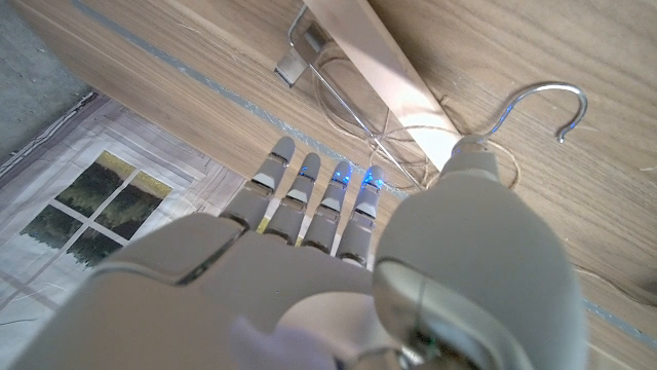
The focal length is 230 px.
**Question:** Guess how far the spot at (401,97) is from the lens.
**Answer:** 17.4 centimetres

**Question:** Distance from the spot at (75,174) to the spot at (149,45)?
**Answer:** 36.5 centimetres

**Question:** Estimate the distance between the camera and the spot at (282,101).
**Answer:** 26.6 centimetres

**Question:** I want to know how far the spot at (149,45) is from the camera.
**Answer:** 29.9 centimetres

**Question:** If you stretched a string from the spot at (241,82) straight to the spot at (574,160), how long would it be?
**Answer:** 32.4 centimetres

**Question:** Report the depth value at the spot at (241,82).
**Answer:** 27.4 centimetres

